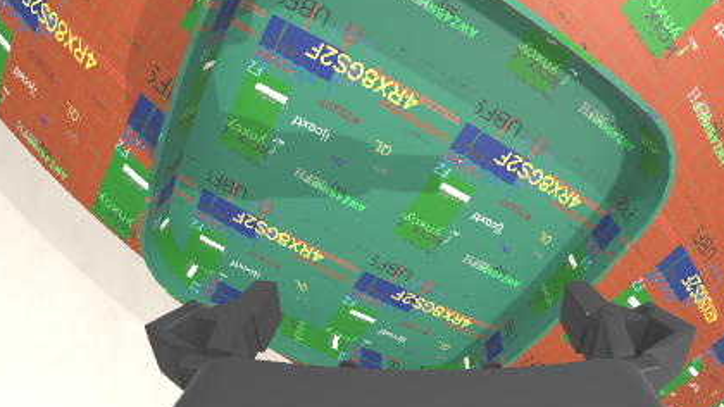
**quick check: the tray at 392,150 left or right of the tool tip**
Going by the photo, left.

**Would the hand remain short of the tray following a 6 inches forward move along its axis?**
no

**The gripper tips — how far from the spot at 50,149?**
Something like 13.3 inches.

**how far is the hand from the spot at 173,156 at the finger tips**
7.6 inches from the fingertips.

